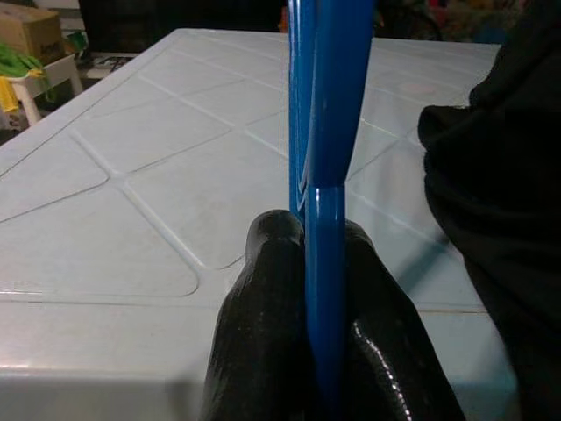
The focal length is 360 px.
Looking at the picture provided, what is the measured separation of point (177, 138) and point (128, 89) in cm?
15.0

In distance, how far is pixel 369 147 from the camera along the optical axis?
295 millimetres

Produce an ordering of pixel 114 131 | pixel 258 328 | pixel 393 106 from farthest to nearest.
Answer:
pixel 393 106 > pixel 114 131 > pixel 258 328

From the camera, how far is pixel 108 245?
17.3 centimetres

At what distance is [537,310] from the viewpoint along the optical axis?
5.56 inches

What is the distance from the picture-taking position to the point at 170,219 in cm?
19.4

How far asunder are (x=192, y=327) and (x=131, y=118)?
9.37 inches

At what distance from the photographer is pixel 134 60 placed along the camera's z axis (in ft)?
1.621

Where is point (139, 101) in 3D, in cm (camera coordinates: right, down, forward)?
(-14.2, -10.9, 35.2)

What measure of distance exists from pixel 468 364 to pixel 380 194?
0.399 feet

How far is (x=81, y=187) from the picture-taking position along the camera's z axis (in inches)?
8.42

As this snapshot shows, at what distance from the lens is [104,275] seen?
0.512ft

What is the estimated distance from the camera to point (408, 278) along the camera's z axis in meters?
0.172

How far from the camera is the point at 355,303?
0.061 m

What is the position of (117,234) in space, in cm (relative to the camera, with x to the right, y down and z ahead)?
(-8.4, 1.3, 18.0)

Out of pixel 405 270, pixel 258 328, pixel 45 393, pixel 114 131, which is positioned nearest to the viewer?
pixel 258 328

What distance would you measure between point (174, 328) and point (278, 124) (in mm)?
228

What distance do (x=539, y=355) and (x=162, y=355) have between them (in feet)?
0.470

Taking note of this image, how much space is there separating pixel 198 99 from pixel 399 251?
0.272 metres

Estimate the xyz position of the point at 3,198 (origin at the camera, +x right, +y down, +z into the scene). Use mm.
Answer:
(-157, -6, 198)

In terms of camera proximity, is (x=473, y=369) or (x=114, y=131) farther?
(x=114, y=131)

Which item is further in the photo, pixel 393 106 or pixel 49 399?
pixel 393 106

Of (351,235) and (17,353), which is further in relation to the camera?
(17,353)
